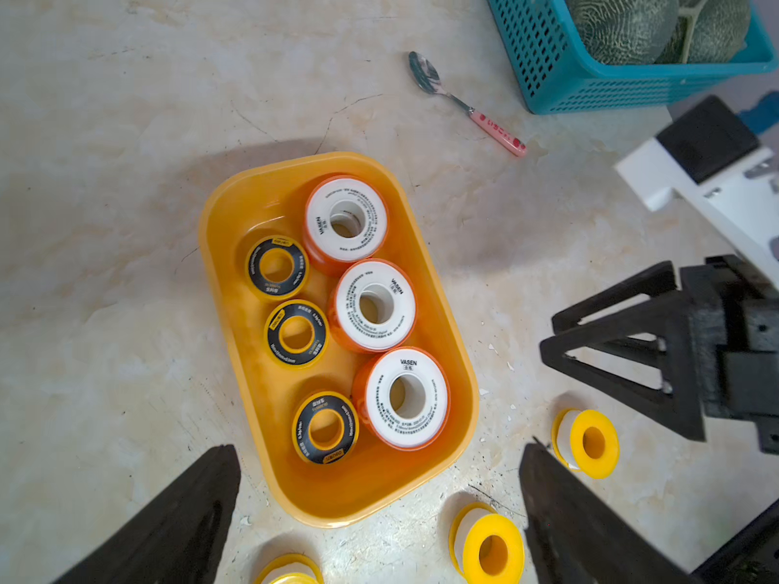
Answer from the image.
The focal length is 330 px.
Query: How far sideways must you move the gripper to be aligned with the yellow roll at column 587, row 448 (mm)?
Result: right 217 mm
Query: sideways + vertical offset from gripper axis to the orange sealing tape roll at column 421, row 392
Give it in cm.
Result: right 4.0 cm, down 10.3 cm
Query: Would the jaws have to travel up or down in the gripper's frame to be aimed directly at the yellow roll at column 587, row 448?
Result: down
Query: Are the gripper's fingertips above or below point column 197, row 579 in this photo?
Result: above
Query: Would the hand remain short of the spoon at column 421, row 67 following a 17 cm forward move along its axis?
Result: yes
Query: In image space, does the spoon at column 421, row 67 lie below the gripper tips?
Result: no
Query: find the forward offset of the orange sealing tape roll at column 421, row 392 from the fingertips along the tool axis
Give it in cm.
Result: 13.2 cm
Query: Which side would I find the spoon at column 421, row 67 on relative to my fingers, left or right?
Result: right
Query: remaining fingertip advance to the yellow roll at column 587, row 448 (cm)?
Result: 15.9 cm
